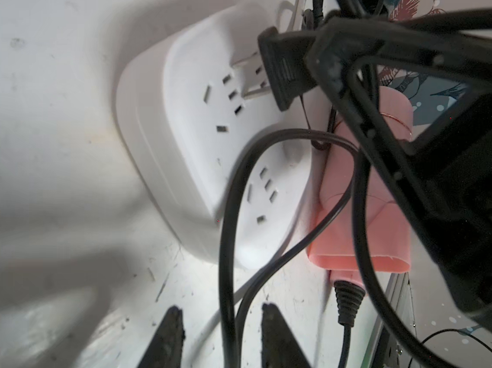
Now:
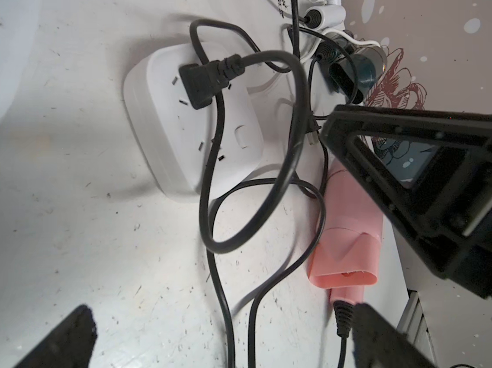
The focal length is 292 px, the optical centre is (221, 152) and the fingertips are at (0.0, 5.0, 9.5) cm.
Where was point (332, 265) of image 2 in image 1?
[343, 246]
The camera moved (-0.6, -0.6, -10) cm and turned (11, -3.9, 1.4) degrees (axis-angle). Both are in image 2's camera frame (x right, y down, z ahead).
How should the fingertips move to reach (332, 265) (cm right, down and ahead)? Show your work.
Match in image 1: (343, 246)
Lens distortion: small
Corrected for the turn = (343, 246) rotated by (-11, 3.9, -1.4) degrees = (382, 314)
Parallax in x = 382 - 332 = 50 px
Pixels from centre = 382 - 221 = 161 px
Depth = (focal length × move right - pixels from centre × move ahead) / parallax = (292 × (-0.6) - 161 × (-10)) / 50 = (-175.2 - (-1610)) / 50 = 1434.8 / 50 = 28.7 cm
Right of the camera ≈ 11.0 cm
Down from the camera ≈ 10.5 cm
Offset = (right, down, depth) - fingertips = (11.0, 10.5, 28.7) - (0.0, 5.0, 9.5) = (11.0, 5.5, 19.2) cm
Is that point where the fingertips would close? no
